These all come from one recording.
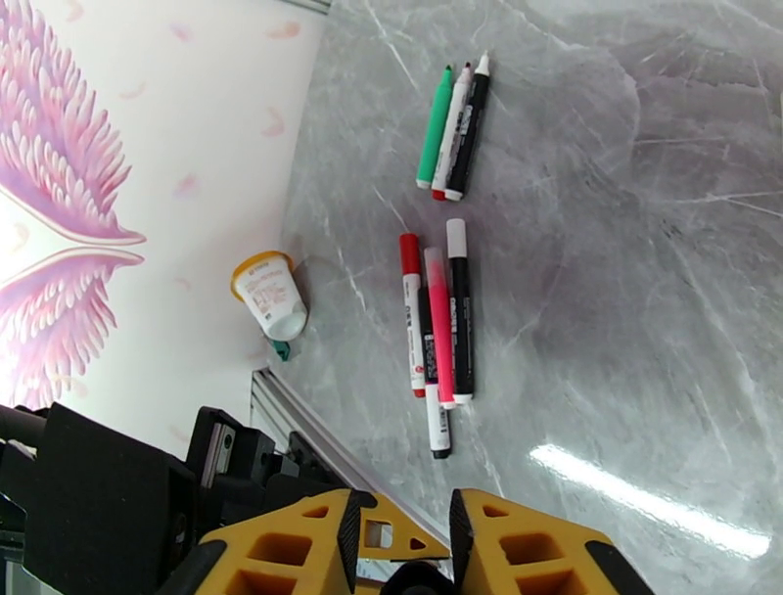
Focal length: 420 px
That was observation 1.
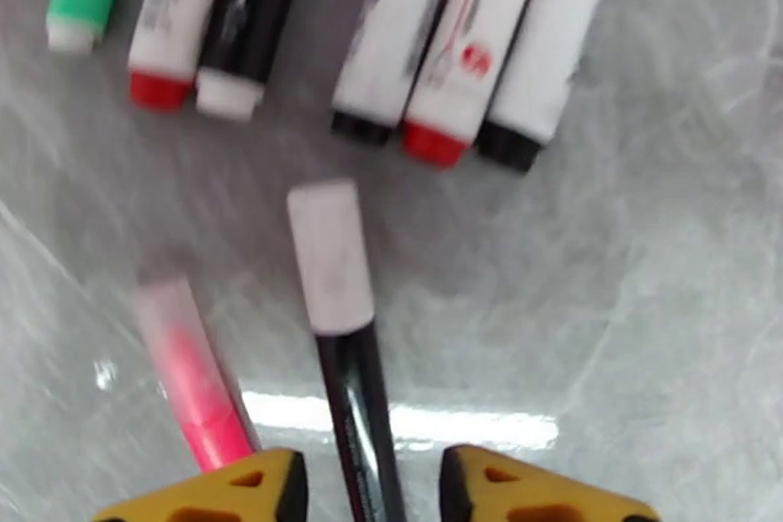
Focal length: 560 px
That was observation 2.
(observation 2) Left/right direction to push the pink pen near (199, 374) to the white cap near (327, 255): right.
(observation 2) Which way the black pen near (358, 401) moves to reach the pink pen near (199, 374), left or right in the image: left.
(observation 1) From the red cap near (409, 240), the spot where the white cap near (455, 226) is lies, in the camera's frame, 4 cm right, 0 cm up and 5 cm back.
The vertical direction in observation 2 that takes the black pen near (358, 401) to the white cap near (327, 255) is up.
